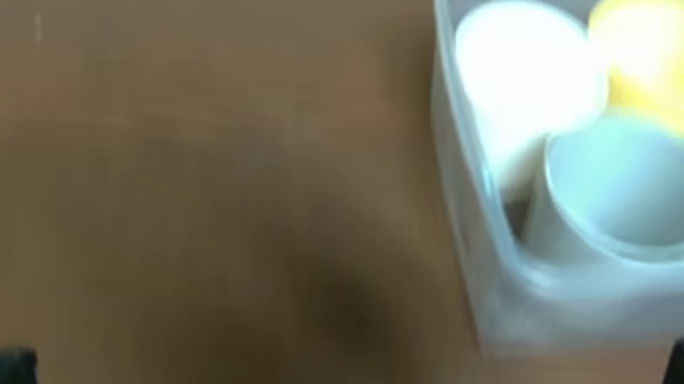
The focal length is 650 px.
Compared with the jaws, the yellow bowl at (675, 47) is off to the right.
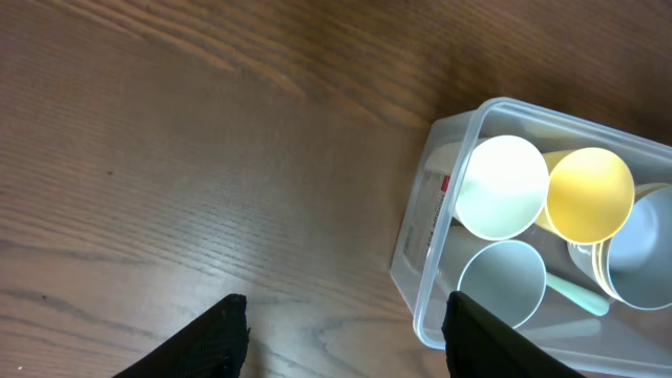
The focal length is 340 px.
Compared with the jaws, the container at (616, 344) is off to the right.
